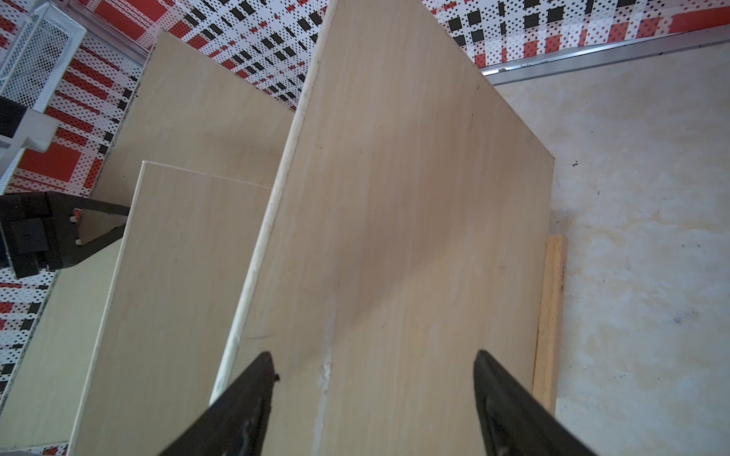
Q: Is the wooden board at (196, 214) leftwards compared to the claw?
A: Yes.
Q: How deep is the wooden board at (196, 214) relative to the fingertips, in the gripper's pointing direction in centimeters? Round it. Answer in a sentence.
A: Depth-wise, along the approach, the wooden board at (196, 214) lies in front of the fingers by 18 centimetres.
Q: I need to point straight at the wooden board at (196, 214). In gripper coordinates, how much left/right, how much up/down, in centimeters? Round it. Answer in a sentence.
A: To line the gripper up with the wooden board at (196, 214) in its own frame, it should move 18 centimetres to the left and 2 centimetres down.
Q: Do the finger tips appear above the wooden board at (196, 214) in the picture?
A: No.
